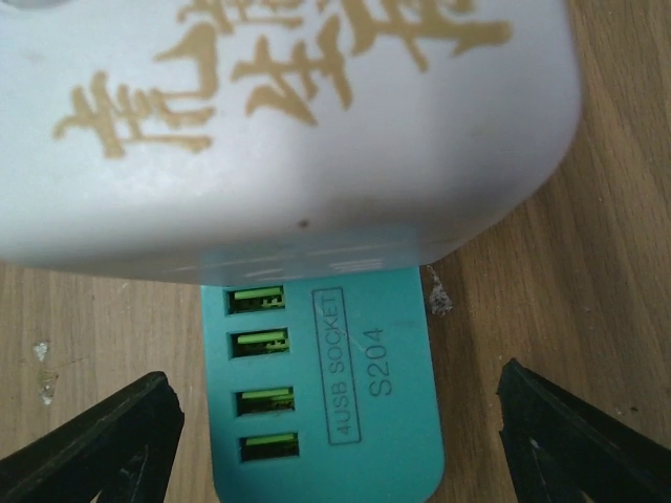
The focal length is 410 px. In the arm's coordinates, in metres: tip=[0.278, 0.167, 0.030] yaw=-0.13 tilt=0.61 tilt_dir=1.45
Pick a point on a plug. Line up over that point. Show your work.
Plug: at (283, 115)
Spot straight below the gripper: (339, 394)
Error right in the picture ≈ -0.003 m
Error up in the picture ≈ 0.033 m
Picture right, in the arm's axes = (cos(yaw), sin(yaw)) = (cos(-0.13), sin(-0.13)) = (0.992, -0.130)
Picture up, in the arm's axes = (-sin(yaw), cos(yaw)) = (0.130, 0.992)
Move = error right × picture right + error up × picture up = -0.003 × (0.992, -0.130) + 0.033 × (0.130, 0.992) = (0.001, 0.033) m
New position = tip + move = (0.278, 0.167) + (0.001, 0.033) = (0.279, 0.200) m
Length of the move = √(0.001² + 0.033²) = 0.033 m
Lined up already (within 0.02 m)? 0.033 ≥ 0.02, so no
